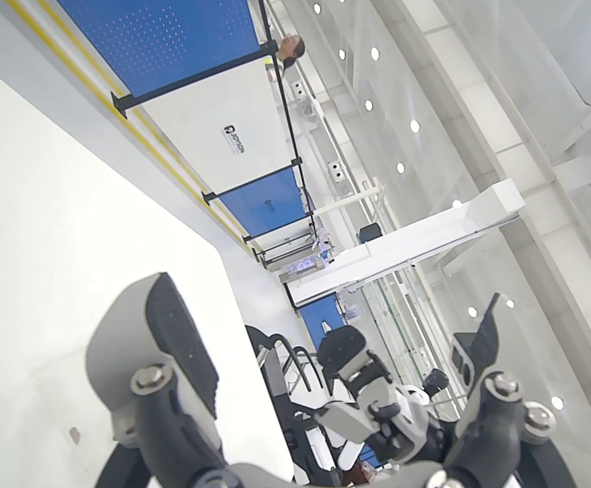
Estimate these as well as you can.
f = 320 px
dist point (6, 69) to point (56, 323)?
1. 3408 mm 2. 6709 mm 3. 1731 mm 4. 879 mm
3
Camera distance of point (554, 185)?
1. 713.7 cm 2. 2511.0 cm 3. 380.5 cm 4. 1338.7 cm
3
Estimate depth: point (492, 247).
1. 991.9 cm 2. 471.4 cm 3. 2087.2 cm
2
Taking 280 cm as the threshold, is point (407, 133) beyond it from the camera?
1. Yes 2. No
1
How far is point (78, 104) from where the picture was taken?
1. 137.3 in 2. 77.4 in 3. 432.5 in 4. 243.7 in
2
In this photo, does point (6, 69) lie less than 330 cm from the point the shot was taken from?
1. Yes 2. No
1
